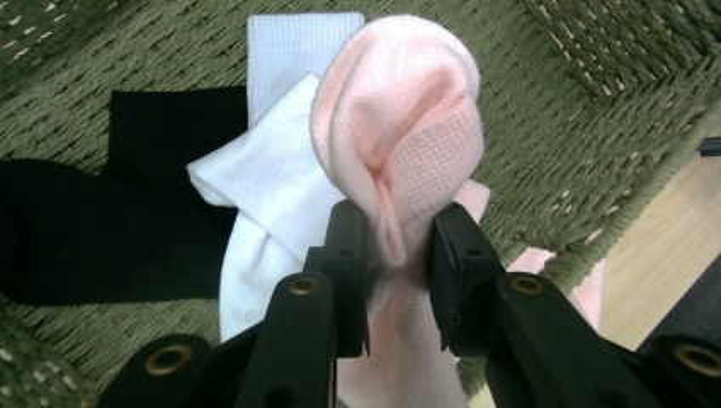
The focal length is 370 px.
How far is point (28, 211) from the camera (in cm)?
18.9
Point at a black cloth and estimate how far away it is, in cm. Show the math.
Pixel: (113, 238)
Opposite edges: (119, 92), (126, 301)
Size in pixels = sqrt((126 - 119)^2 + (301 - 92)^2) = 209 px
Actual size ≈ 11.7 cm
Depth = focal length * actual size / size in pixels = 370 * 11.7 / 209 = 20.7 cm
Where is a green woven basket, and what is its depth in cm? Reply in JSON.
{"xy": [599, 102], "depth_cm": 26.6}
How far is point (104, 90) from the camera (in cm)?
20.9
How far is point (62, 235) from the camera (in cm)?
19.1
